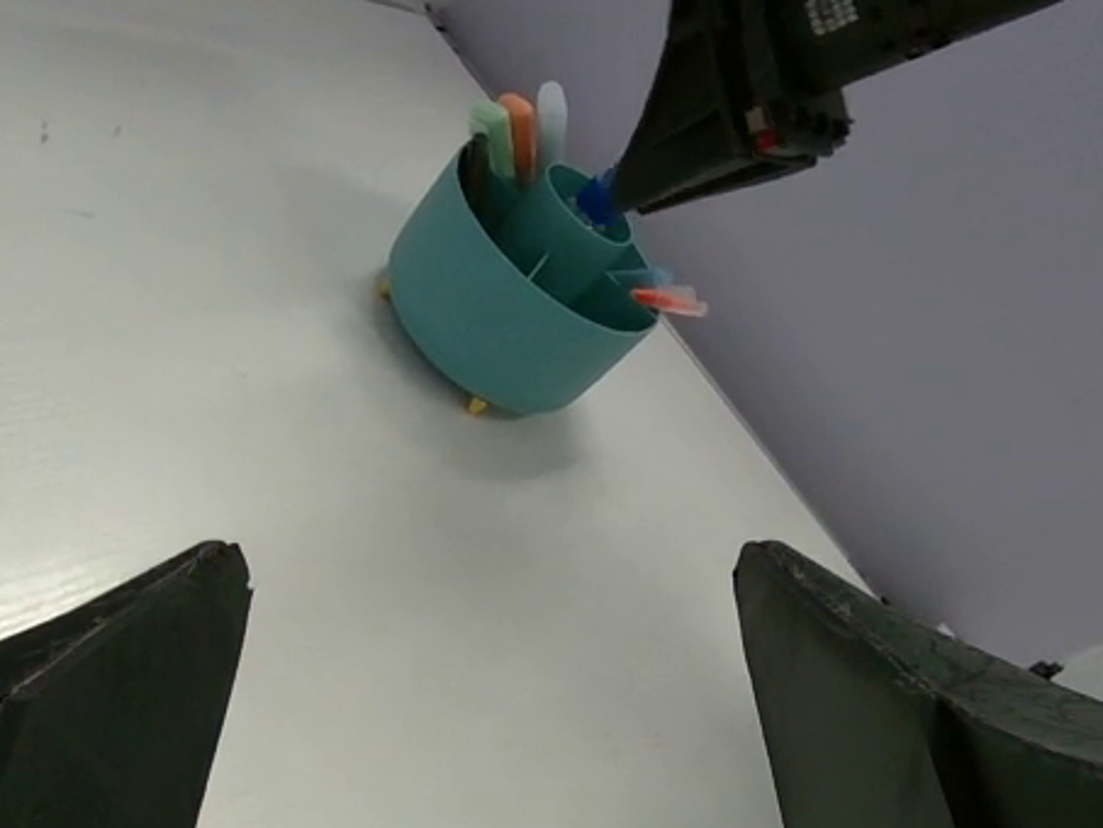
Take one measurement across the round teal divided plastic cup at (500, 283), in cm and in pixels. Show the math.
Physical size ≈ 13.9 cm
Endpoints: (403, 231), (623, 351)
Size in pixels = √((623 − 403)² + (351 − 231)²) = 251 px
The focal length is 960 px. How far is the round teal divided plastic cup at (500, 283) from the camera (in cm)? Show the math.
Depth = focal length × physical size / size in pixels = 960 × 13.9 / 251 = 53.2 cm
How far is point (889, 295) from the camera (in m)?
0.754
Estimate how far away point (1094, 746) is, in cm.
6.8
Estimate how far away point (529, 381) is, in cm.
52.6
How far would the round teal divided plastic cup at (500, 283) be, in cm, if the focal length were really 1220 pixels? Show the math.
Depth = focal length × physical size / size in pixels = 1220 × 13.9 / 251 = 67.6 cm
